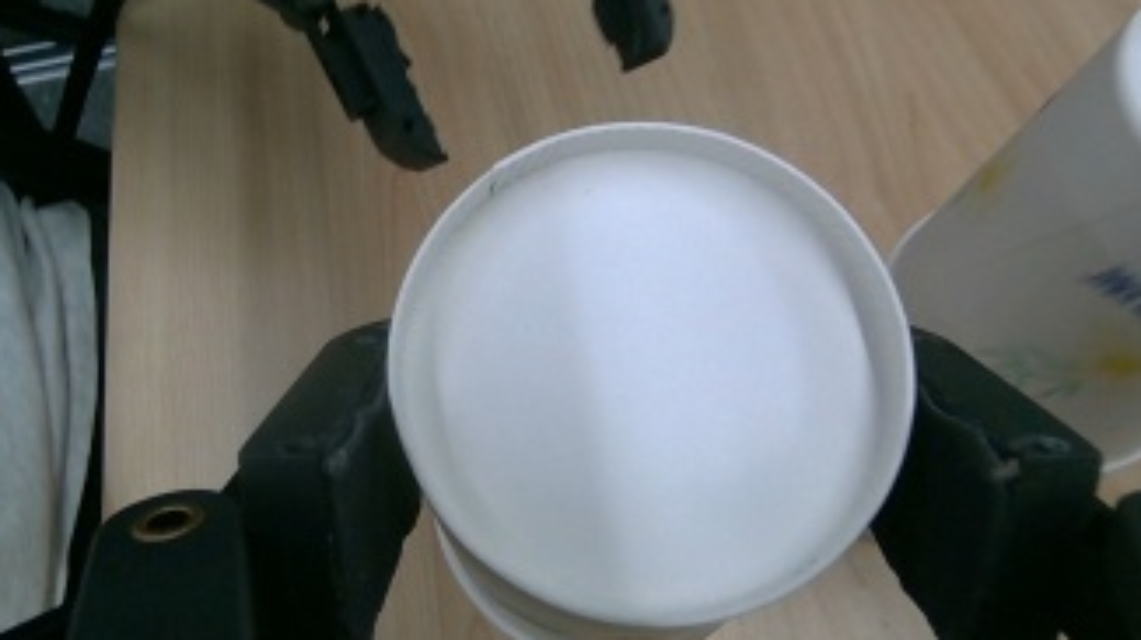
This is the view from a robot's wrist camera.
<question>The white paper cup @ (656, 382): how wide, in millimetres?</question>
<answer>I'd say 55 mm.</answer>
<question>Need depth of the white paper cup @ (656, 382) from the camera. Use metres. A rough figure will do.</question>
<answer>It's about 0.08 m away.</answer>
